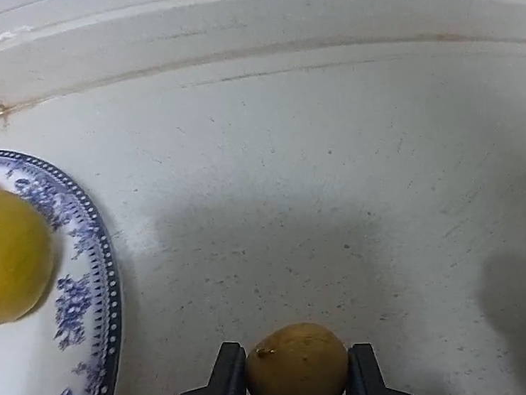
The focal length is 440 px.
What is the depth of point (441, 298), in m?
0.161
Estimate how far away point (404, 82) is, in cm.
26.8
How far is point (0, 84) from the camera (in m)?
0.212
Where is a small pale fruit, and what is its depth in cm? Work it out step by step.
Pixel: (298, 370)
Edges: (246, 369), (347, 369)
Size in pixels = 347 - 246 = 101 px
Actual size: about 2.6 cm
Depth = focal length * actual size / size in pixels = 440 * 2.6 / 101 = 11.3 cm
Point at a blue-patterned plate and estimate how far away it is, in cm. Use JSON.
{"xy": [30, 386], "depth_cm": 11.8}
